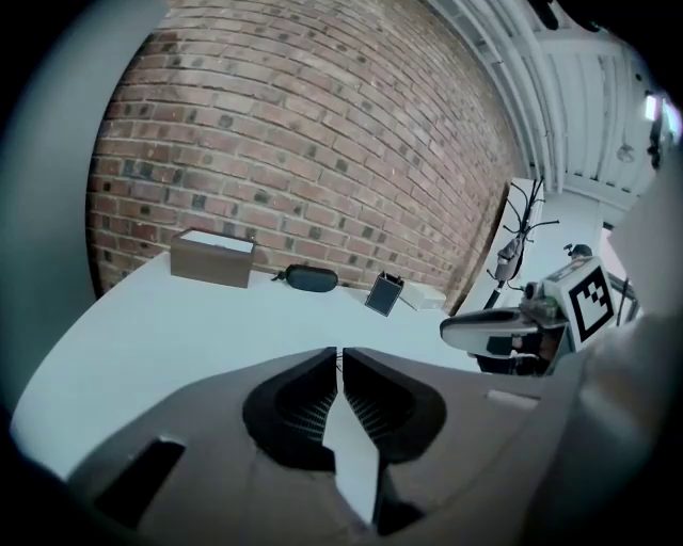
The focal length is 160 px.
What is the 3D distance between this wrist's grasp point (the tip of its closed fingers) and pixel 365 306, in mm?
436

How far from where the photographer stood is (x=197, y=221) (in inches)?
14.00

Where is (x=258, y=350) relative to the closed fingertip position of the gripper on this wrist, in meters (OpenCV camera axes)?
(-0.148, 0.085, 0.128)

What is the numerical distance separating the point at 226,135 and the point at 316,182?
28.9cm

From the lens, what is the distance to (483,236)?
3.334 feet

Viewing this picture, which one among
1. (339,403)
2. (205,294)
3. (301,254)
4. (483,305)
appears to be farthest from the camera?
(483,305)

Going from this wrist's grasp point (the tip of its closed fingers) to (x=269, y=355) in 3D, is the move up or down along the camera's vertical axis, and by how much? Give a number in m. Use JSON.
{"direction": "down", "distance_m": 0.093}

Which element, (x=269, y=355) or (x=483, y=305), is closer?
(x=269, y=355)

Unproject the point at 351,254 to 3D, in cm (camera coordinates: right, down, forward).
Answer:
(3.9, -5.4, 60.3)

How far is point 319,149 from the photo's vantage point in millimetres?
410

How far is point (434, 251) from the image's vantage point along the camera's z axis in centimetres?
80.3

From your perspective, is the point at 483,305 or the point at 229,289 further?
the point at 483,305

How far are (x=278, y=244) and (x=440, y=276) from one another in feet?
3.11

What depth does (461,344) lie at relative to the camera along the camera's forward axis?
139mm

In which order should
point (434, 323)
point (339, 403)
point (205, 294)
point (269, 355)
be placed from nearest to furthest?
1. point (339, 403)
2. point (269, 355)
3. point (205, 294)
4. point (434, 323)

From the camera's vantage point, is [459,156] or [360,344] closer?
[360,344]

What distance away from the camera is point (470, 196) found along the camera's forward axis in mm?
765

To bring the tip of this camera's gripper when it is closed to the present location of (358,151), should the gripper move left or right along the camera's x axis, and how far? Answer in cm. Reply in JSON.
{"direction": "right", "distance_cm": 4.6}

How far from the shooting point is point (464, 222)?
32.71 inches

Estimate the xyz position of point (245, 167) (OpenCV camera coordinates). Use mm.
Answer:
(-258, -274, 357)

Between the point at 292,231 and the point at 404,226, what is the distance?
0.46 meters

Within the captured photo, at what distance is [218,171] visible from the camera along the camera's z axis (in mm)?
329

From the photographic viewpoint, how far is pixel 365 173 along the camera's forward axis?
1.618ft

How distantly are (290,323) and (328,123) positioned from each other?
0.56m

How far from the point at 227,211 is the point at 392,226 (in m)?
0.58

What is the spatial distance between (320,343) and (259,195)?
41.6 centimetres

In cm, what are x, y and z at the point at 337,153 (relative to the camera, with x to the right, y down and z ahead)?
(-1.1, -35.6, 43.3)
